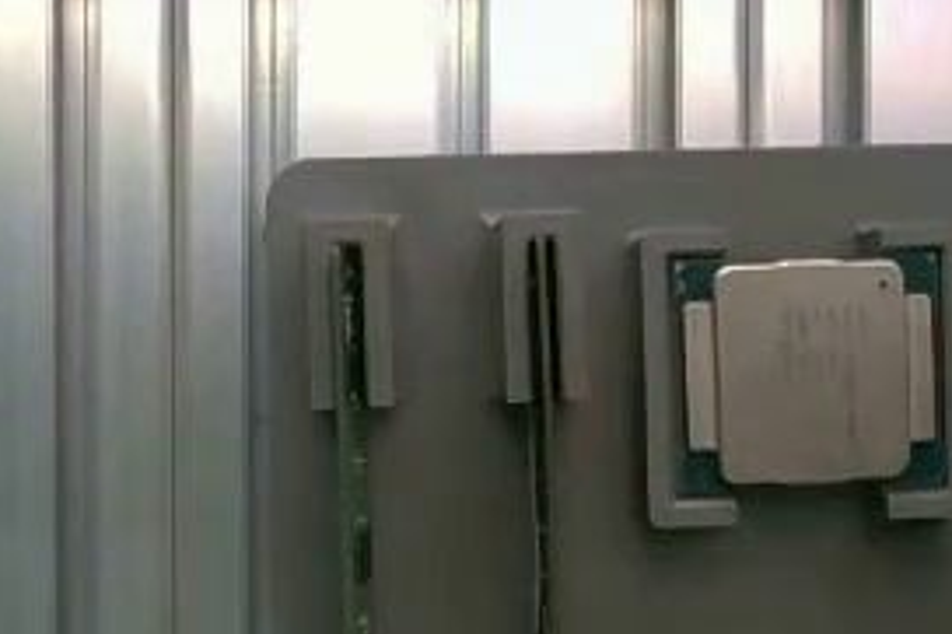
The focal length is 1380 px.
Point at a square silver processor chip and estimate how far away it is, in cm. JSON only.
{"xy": [817, 397], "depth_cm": 26.7}
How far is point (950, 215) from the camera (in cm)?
28.2
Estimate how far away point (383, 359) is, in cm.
25.6
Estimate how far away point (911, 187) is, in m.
0.282
